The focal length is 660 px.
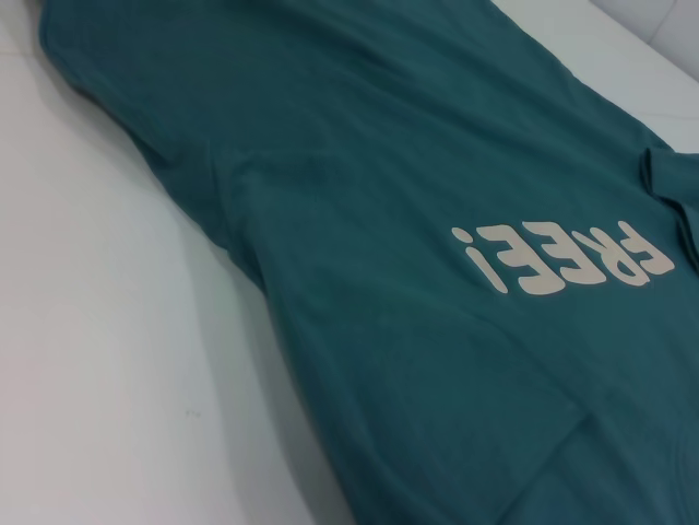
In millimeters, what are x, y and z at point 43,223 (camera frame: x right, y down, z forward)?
(-117, -17, 262)

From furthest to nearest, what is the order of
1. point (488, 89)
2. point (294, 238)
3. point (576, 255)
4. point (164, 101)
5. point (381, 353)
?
point (488, 89)
point (576, 255)
point (164, 101)
point (294, 238)
point (381, 353)

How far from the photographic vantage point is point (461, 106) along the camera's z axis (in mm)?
490

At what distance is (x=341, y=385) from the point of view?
0.238 meters

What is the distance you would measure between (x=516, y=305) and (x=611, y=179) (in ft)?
0.684

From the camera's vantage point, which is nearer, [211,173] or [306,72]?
[211,173]

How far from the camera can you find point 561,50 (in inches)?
28.60

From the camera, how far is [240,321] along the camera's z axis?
262mm

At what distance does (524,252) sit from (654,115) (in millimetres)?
397

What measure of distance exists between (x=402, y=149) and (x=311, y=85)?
74 mm

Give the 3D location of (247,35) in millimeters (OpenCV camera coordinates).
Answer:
(-64, -155, 449)

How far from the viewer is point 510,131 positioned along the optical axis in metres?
0.487

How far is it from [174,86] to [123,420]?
0.213 metres

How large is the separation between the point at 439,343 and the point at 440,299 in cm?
3.3

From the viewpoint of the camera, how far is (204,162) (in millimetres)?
313

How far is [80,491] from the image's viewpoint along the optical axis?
191 mm

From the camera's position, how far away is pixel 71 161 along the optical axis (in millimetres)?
295

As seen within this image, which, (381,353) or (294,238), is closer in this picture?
(381,353)

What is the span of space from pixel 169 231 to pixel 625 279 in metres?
0.266

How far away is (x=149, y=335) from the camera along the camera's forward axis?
24.1 centimetres

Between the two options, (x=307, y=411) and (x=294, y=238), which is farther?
(x=294, y=238)

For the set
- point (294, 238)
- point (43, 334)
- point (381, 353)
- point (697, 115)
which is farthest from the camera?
point (697, 115)

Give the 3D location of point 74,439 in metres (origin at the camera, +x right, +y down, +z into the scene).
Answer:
(-0.081, 0.052, 0.203)
